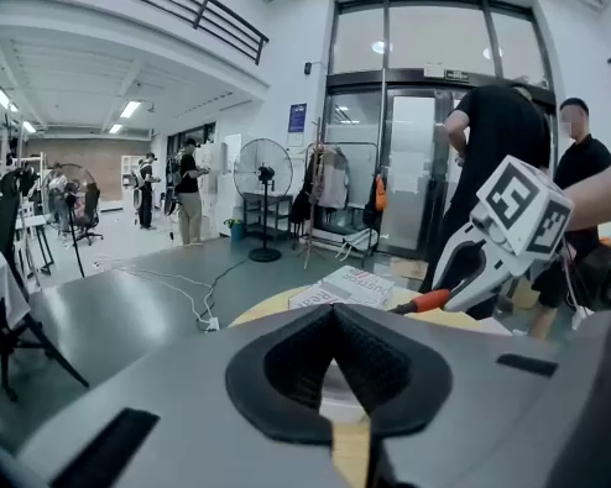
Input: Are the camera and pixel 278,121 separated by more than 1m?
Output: yes
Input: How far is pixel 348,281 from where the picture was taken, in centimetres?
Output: 50.6cm or so.
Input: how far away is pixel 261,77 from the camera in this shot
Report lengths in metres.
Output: 2.360m, roughly.
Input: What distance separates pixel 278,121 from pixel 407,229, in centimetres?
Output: About 265.3cm apart.
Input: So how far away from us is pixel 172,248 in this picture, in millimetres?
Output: Maybe 2541mm.
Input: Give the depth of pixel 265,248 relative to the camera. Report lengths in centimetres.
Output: About 246.3cm.
